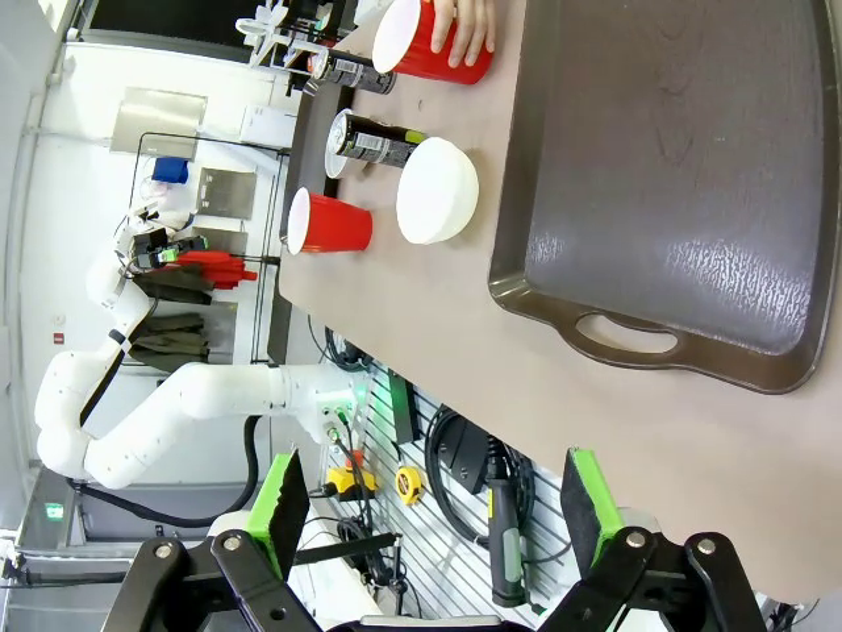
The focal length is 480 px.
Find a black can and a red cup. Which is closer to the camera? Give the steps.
Black can: pixel (361, 138), depth ≈ 52.9 cm
Red cup: pixel (325, 224), depth ≈ 65.2 cm
Depths: 52.9 < 65.2
Closer: black can
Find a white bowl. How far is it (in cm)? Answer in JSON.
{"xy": [440, 183], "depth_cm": 45.6}
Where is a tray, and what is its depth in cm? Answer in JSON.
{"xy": [671, 200], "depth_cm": 29.0}
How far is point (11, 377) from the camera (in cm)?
288.0
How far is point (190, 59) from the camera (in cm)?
324.8
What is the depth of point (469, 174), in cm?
45.2
